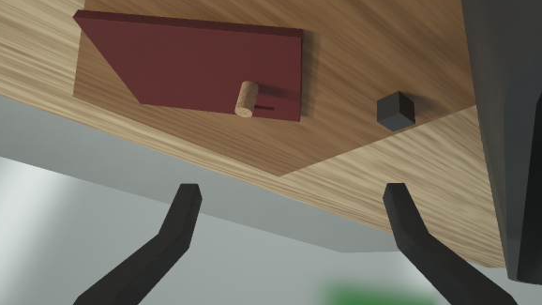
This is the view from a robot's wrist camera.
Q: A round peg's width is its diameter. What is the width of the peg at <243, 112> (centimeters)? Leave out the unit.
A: 1.4
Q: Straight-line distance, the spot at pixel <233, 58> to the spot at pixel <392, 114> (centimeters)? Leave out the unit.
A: 13.0
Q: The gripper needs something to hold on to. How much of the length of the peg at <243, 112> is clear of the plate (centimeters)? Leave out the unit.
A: 2.6
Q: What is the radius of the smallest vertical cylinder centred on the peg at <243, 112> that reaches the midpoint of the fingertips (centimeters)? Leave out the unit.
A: 8.1
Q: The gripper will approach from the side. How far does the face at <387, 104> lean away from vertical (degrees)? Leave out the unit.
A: 0
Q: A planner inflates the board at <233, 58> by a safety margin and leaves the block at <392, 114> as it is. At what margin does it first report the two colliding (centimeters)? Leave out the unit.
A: 6.5
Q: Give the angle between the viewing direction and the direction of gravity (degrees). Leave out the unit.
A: 66
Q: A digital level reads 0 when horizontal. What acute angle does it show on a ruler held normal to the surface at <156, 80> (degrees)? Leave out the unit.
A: 90
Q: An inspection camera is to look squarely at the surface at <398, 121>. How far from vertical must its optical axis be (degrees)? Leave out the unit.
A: 0
